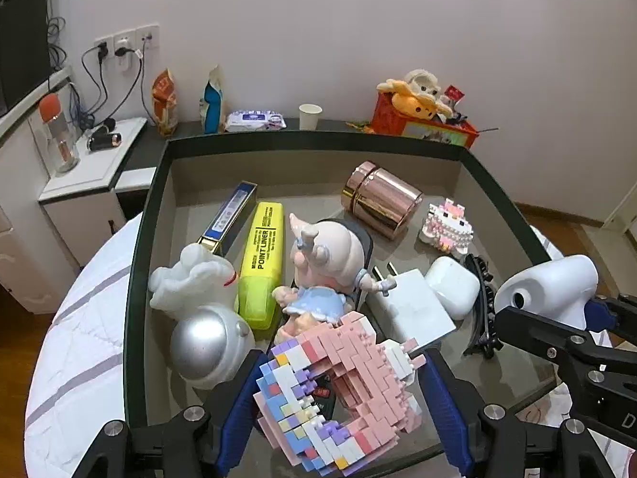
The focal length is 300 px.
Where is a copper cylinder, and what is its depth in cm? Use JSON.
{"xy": [381, 199], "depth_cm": 21.3}
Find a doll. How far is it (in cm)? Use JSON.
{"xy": [328, 256], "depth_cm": 14.4}
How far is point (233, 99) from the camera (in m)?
0.841
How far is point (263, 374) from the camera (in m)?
0.091
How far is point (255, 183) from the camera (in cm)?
23.4
